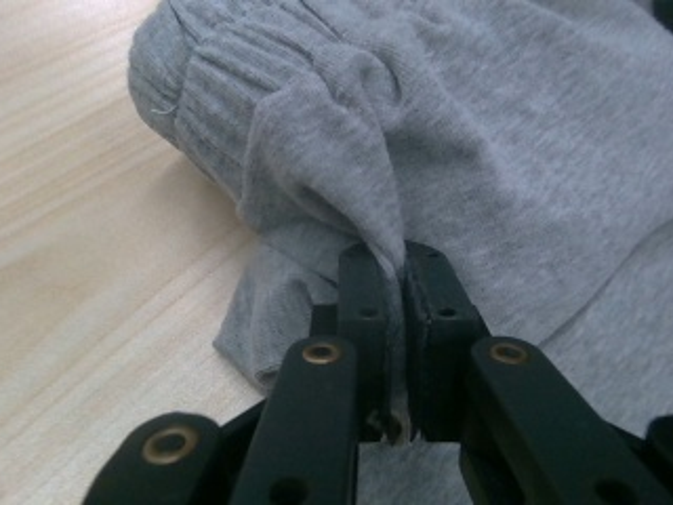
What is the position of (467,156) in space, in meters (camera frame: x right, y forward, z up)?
(0.027, 0.094, 0.020)

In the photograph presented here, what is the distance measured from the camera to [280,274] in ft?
0.315

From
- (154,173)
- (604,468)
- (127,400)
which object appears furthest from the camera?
(154,173)

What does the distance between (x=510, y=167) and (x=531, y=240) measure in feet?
0.054

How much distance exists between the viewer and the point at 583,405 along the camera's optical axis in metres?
0.058

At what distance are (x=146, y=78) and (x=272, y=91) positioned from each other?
31 millimetres

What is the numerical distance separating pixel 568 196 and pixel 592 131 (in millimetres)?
23

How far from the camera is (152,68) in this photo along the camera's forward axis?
0.098 metres

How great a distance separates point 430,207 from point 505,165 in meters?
0.019

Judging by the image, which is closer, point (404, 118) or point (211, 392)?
point (404, 118)

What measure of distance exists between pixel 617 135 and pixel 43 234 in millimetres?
157

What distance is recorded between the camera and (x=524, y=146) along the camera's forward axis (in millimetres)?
103

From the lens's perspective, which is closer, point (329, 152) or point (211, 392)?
point (329, 152)

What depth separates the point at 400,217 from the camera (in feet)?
0.298

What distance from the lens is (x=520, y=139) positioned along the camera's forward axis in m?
0.103

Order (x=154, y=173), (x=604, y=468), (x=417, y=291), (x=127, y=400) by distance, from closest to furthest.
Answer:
(x=604, y=468) → (x=417, y=291) → (x=127, y=400) → (x=154, y=173)

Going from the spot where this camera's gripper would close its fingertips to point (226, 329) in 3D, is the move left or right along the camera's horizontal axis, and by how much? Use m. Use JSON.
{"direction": "left", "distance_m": 0.041}

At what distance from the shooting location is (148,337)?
12.1 centimetres

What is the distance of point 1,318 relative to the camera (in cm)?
12.0

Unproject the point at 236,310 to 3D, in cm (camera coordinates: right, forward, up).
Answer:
(-2.6, 11.8, -1.5)

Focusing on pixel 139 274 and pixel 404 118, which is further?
pixel 139 274

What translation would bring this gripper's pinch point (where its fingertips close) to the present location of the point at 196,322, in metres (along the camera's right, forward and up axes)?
(-0.050, 0.011, -0.011)

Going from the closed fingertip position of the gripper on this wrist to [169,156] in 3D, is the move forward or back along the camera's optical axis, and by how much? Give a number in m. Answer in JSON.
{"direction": "forward", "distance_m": 0.033}

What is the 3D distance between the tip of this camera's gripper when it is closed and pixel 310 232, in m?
0.026

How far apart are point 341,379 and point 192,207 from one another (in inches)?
3.62

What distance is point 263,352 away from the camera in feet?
0.313

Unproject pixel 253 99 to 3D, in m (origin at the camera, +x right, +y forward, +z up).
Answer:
(-0.016, 0.090, 0.030)
